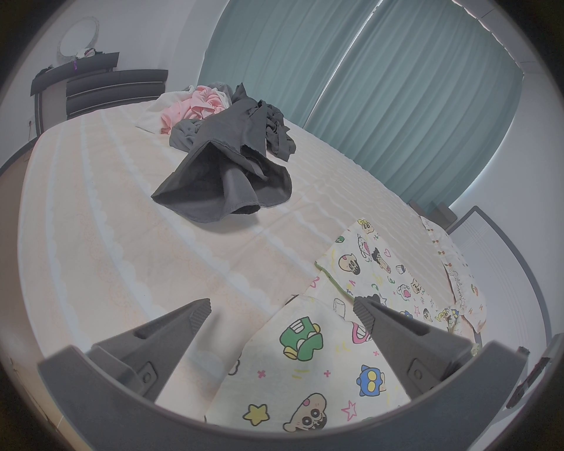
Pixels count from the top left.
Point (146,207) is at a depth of 6.1 in.
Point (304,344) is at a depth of 4.9 in.
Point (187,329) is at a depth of 2.5 in.
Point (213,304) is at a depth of 4.9 in.
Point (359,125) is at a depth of 43.0 in.
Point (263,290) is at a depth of 6.1 in.
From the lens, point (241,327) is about 4.8 in away.
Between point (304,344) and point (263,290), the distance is 2.7 in.
